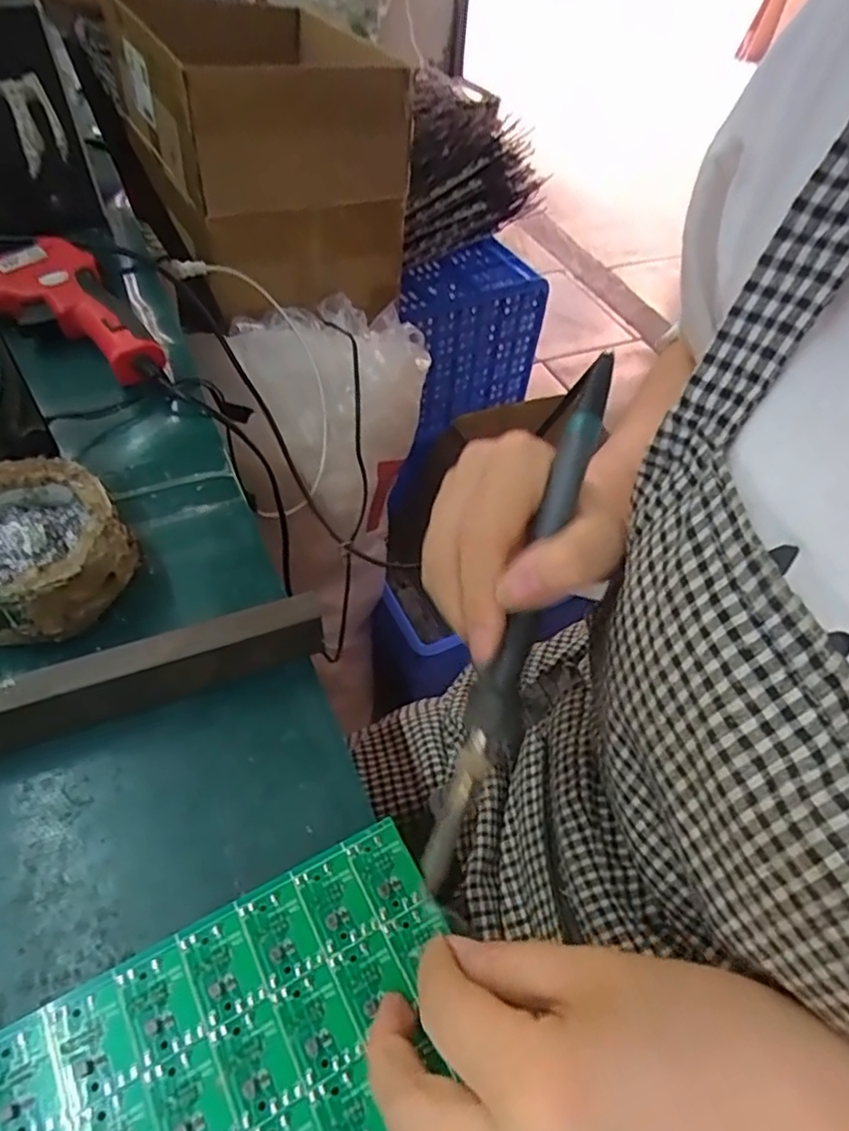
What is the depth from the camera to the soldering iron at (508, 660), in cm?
22.8
